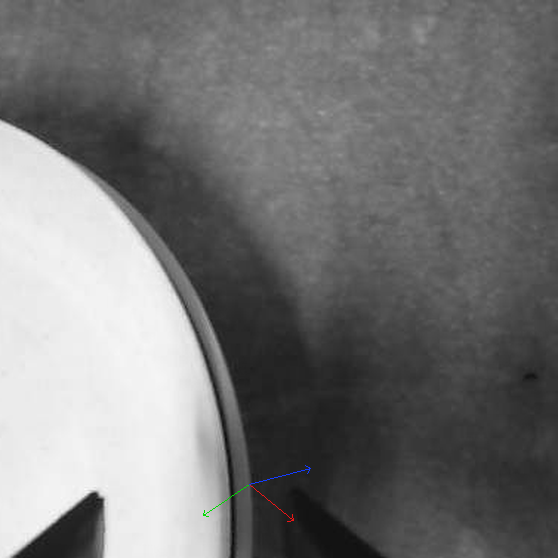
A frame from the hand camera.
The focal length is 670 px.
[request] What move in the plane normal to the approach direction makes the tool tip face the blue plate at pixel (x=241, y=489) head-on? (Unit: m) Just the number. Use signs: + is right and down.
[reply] [0.009, 0.000]
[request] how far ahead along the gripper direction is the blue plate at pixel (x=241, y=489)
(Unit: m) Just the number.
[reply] 0.008
